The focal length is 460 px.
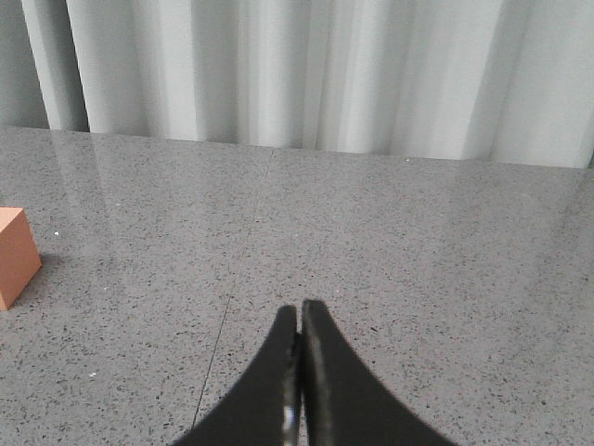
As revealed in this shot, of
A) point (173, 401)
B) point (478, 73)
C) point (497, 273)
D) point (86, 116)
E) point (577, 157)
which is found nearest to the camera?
point (173, 401)

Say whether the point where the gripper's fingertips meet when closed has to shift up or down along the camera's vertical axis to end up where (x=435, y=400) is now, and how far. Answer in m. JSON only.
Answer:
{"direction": "down", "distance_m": 0.099}

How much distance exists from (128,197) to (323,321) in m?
0.482

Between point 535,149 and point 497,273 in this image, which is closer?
point 497,273

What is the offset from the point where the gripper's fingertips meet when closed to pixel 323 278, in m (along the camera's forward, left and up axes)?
(0.312, -0.025, -0.030)

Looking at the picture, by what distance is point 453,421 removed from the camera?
1.011 feet

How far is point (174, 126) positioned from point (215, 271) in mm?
342

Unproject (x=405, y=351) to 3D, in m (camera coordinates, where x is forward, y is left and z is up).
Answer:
(0.358, -0.087, -0.109)

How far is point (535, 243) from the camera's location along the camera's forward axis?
0.499 m

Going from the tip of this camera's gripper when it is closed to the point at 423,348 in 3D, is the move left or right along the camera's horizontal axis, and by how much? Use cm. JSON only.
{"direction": "right", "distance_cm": 9.9}

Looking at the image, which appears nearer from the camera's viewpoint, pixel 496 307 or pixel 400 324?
pixel 400 324

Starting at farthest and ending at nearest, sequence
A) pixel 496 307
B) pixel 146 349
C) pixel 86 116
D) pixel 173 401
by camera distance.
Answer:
pixel 86 116, pixel 496 307, pixel 146 349, pixel 173 401

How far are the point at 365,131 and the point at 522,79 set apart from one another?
0.229 m

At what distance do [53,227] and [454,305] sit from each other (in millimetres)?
404

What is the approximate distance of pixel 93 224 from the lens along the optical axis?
0.486 meters

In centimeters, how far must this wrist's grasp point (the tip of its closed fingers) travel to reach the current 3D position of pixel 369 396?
4.5

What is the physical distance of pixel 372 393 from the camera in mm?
74

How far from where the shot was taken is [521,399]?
326 millimetres

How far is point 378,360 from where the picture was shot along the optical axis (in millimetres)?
348

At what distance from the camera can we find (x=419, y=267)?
45.2 cm

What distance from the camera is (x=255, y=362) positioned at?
8.5 cm

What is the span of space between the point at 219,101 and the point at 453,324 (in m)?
0.457

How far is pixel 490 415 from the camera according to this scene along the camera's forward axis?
31.4 centimetres

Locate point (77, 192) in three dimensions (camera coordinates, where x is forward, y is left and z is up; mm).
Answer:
(541, 254, 23)

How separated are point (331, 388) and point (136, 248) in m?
0.410

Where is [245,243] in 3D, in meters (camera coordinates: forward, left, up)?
(0.470, 0.050, -0.033)
